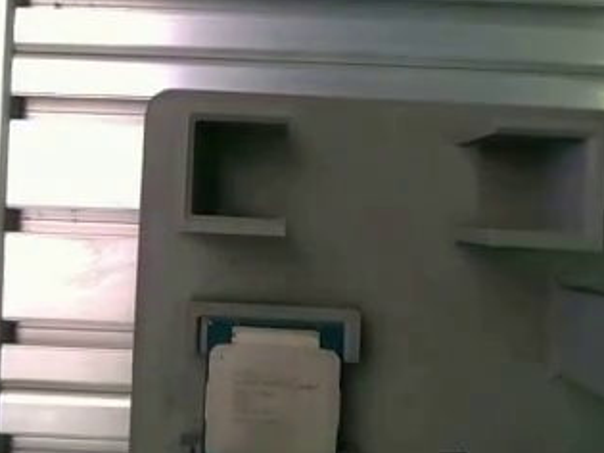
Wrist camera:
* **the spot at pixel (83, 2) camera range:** 26.3cm
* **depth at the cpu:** 24.9cm
